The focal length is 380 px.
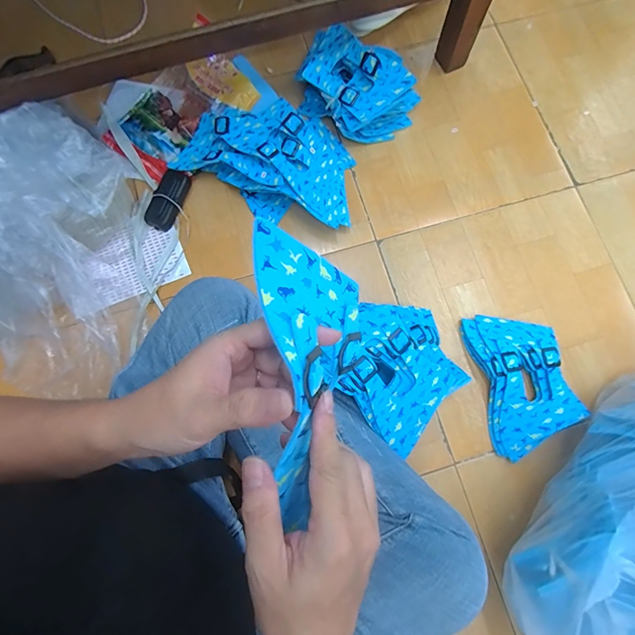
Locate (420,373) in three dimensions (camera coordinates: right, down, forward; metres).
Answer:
(0.151, 0.082, 0.560)

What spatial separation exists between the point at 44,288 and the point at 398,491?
0.615 m

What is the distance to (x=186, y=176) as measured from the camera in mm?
695

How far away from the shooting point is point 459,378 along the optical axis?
585mm

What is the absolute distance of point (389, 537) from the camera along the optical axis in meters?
0.442

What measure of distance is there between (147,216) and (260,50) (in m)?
0.416

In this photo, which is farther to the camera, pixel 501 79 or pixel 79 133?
pixel 501 79

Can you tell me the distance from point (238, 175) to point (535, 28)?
711 millimetres

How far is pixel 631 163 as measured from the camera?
2.411ft

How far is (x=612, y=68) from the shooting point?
790 millimetres

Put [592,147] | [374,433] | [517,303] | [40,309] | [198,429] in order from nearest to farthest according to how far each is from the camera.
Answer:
[198,429] → [374,433] → [40,309] → [517,303] → [592,147]

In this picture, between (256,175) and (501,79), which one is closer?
(256,175)

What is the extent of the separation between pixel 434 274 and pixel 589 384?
314mm

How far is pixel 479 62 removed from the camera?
2.580 ft

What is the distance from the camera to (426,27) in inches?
32.02

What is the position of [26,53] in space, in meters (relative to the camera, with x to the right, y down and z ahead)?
(-0.590, -0.536, 0.775)

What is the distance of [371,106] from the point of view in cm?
67.7

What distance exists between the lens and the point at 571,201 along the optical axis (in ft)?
2.362

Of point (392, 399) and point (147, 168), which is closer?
point (392, 399)

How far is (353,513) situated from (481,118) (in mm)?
800

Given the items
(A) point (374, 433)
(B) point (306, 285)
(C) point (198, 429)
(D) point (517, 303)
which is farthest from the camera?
(D) point (517, 303)

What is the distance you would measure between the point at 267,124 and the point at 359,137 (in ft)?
0.578

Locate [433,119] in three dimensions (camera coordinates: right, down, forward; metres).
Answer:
(0.230, -0.392, 0.759)
